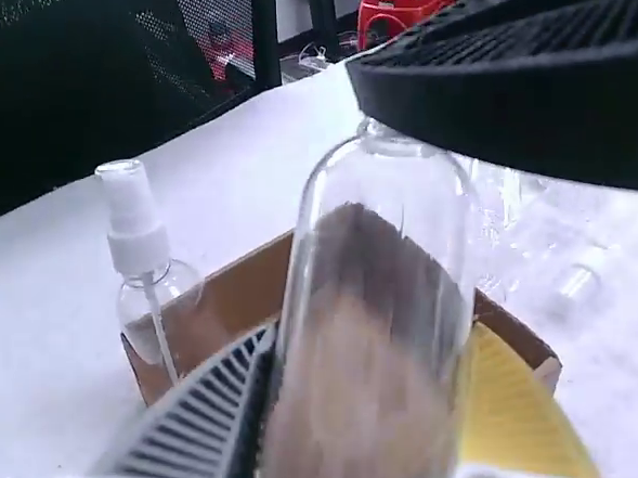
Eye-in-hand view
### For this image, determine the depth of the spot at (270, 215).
38 cm

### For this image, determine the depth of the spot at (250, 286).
30 cm

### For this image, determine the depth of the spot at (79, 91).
51 cm

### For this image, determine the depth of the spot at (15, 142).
52 cm

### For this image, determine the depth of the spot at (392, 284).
9 cm

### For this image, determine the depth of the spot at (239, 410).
9 cm

